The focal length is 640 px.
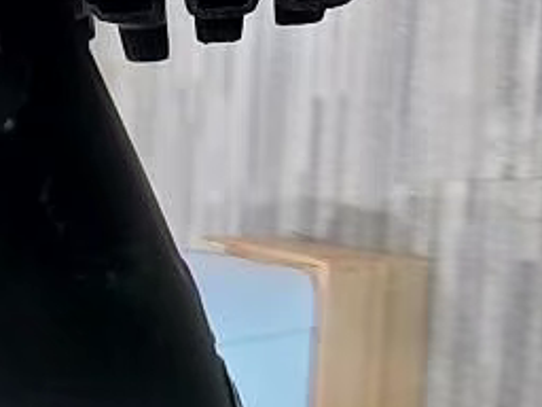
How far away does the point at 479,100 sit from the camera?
89.1 cm

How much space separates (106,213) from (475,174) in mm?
880

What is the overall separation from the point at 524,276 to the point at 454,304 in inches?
4.42

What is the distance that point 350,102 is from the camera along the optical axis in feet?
3.609

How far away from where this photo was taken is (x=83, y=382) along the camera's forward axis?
64 millimetres

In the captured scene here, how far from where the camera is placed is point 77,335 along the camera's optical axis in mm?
61

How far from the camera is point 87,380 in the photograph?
0.064m

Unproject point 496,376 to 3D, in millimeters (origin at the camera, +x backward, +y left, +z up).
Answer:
(-860, -273, -214)

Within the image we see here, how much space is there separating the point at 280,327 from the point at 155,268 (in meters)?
0.764

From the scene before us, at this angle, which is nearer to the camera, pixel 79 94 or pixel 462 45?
pixel 79 94

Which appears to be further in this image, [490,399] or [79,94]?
[490,399]

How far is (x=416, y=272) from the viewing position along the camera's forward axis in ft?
3.051

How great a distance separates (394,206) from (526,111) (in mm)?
240

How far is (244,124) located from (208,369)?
4.326ft

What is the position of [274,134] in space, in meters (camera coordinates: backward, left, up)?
(-1.285, -0.001, 0.139)

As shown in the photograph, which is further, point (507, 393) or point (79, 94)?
point (507, 393)

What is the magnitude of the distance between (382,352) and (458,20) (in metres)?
0.458

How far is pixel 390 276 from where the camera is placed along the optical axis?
0.906 metres

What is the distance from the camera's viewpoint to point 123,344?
64 millimetres

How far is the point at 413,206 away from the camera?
0.981 meters

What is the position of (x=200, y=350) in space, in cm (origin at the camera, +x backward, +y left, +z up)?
(-7.3, 0.8, -1.7)
